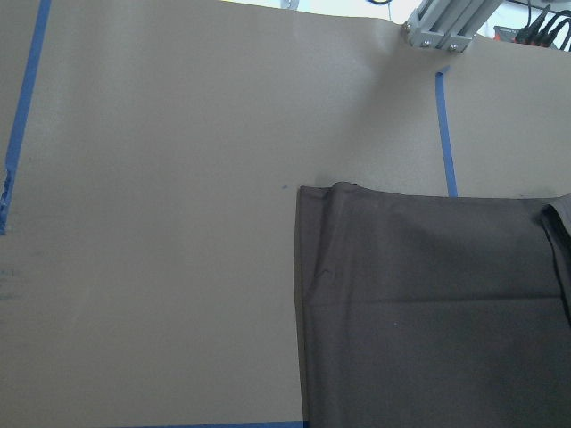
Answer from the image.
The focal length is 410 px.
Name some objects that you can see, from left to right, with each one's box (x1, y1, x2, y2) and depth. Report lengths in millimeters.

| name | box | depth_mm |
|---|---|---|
| blue tape strip | [0, 0, 51, 235] | 350 |
| dark gray cloth | [299, 183, 571, 428] | 365 |
| blue tape strip | [435, 66, 458, 197] | 444 |

